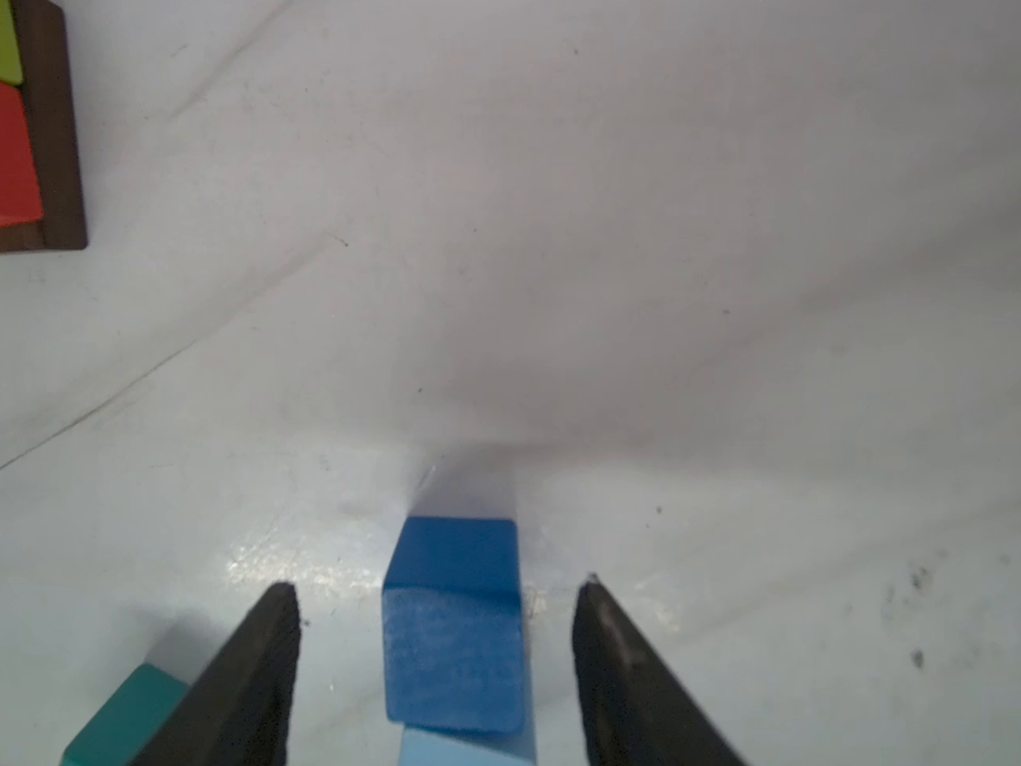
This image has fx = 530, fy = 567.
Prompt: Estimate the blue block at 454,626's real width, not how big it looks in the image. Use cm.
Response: 2.9 cm.

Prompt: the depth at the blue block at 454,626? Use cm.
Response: 11.1 cm.

